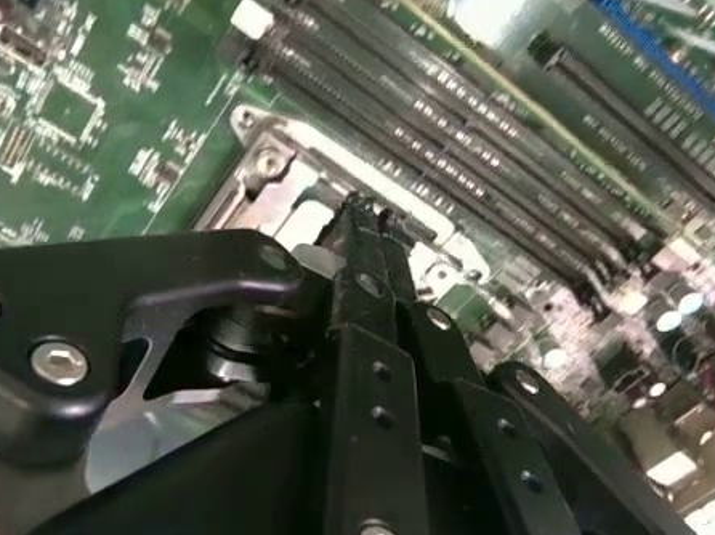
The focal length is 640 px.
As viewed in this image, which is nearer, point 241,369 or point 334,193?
point 241,369

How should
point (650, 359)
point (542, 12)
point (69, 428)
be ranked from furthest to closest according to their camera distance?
point (650, 359), point (542, 12), point (69, 428)

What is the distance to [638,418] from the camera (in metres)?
0.256

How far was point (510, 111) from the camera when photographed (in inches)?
7.59

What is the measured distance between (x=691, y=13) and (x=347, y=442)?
0.108 meters

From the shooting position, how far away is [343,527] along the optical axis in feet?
0.205

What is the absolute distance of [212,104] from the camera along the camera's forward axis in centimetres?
18.9

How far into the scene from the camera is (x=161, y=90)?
18.6cm

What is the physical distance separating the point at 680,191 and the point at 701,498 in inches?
4.58

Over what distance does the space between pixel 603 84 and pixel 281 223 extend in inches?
4.04

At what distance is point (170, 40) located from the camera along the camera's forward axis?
0.179 m

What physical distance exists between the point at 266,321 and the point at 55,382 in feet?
0.146

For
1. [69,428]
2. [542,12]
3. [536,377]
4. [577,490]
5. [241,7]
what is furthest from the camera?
[542,12]

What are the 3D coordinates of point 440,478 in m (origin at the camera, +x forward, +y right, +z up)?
(0.087, 0.011, -0.029)

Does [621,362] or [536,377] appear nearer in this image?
[536,377]

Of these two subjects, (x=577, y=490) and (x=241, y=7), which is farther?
(x=241, y=7)

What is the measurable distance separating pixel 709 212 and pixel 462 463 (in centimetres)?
15.8

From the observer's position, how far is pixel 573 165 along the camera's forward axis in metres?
0.203

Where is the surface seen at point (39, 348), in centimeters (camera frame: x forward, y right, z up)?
(6.8, -3.5, -0.9)

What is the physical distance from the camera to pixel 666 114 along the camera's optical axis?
0.647 ft

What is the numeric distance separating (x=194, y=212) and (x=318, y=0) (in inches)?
3.06

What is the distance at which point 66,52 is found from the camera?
0.587ft

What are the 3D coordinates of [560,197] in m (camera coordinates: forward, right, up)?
(0.208, 0.065, 0.022)
